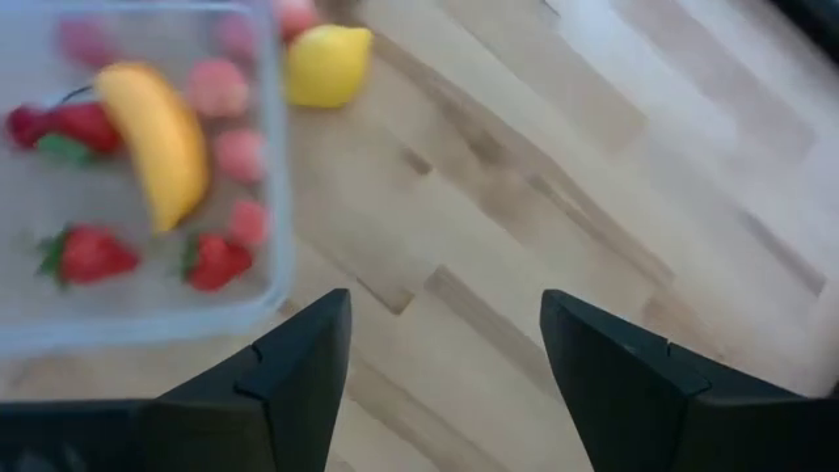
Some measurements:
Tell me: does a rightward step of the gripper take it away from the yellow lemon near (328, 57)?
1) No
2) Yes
2
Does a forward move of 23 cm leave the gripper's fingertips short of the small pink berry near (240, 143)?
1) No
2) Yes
1
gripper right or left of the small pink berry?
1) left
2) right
2
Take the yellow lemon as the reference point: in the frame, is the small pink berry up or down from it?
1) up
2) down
2
